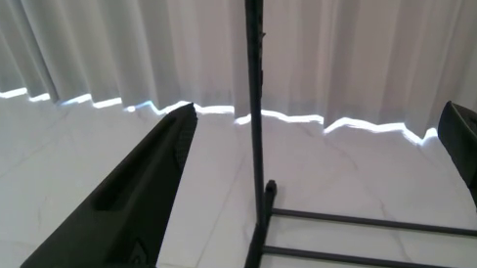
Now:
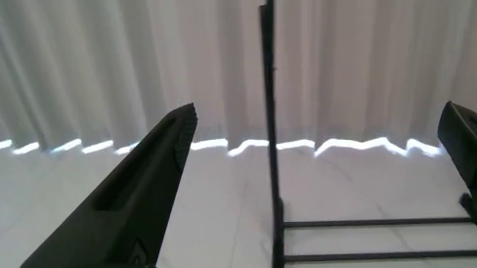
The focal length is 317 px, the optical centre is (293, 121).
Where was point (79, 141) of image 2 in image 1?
[89, 96]
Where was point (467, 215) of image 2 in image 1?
out of view
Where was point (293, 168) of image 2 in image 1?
[294, 148]
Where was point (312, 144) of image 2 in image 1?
[322, 121]
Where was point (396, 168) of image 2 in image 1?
[408, 160]
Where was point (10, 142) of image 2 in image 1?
[25, 90]
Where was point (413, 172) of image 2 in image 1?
[430, 171]
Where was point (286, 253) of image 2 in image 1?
[267, 243]
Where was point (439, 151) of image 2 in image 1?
hidden
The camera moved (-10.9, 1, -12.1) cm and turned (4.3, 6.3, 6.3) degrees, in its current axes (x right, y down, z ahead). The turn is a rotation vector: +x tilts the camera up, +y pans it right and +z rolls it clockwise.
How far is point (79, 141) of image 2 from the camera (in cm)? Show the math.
In image 1: (89, 96)
Lens distortion: small
Without the rotation = (89, 96) rotated by (-4.3, -6.3, -6.3) degrees = (36, 145)
Shift in x = 36 − 79 = -43 px
Pixels from centre = 36 − 293 = -257 px
Depth = (focal length × move right − pixels from centre × move ahead) / shift = (317 × (-10.9) − (-257) × (-12.1)) / (-43) = (-3455.3 − 3109.7) / (-43) = -6565 / (-43) = 152.7 cm
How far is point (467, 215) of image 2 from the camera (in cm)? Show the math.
In image 1: out of view, so can't triangulate
Depth ≈ 115.2 cm
